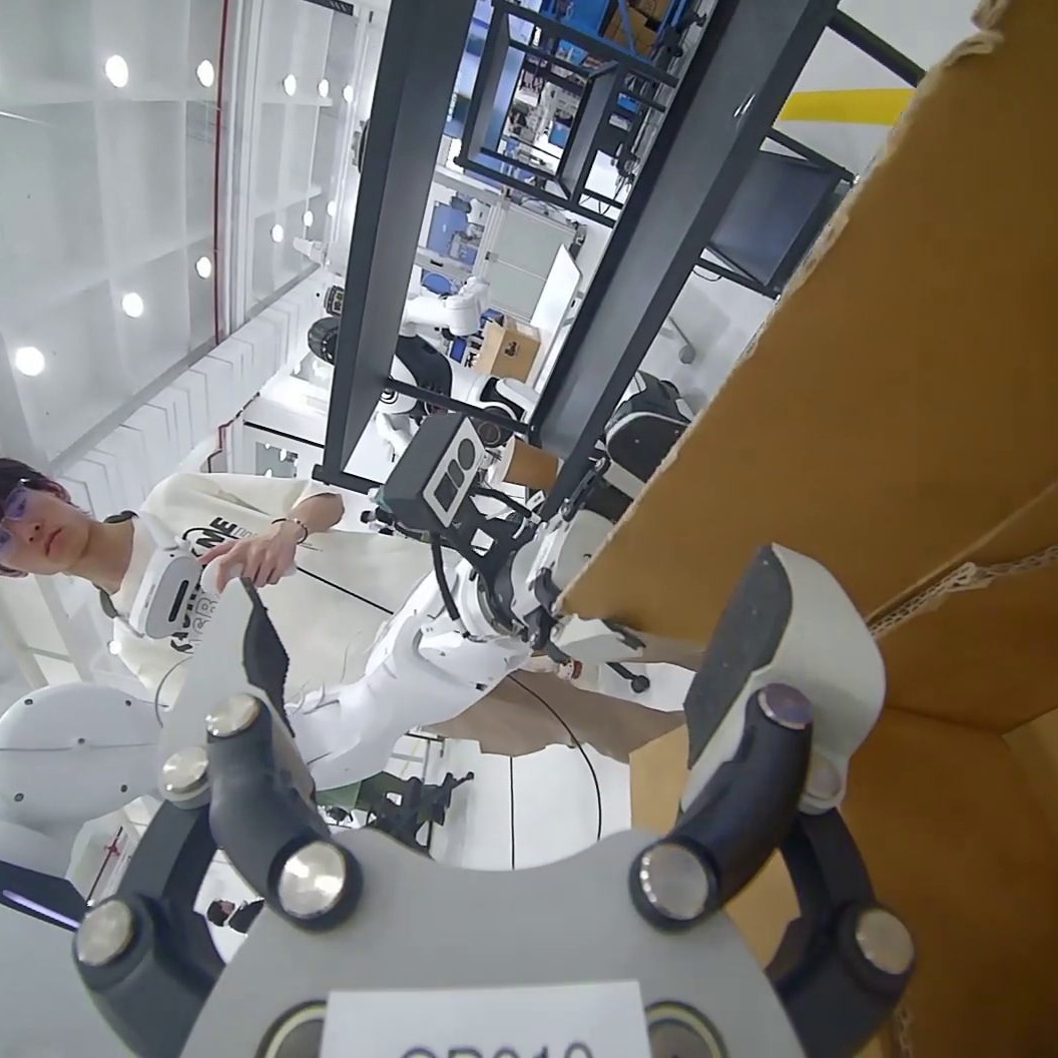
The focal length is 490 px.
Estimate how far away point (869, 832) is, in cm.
18.6
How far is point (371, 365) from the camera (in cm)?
65.1
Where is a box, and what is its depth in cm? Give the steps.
Position in the image: (507, 354)
Endpoints: (482, 342), (536, 357)
Size in pixels = √((536 - 482)² + (357 - 342)²) = 56 px
Actual size ≈ 18.9 cm
Depth = focal length · actual size / size in pixels = 490 · 18.9 / 56 = 165.4 cm
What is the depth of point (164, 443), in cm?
397.2
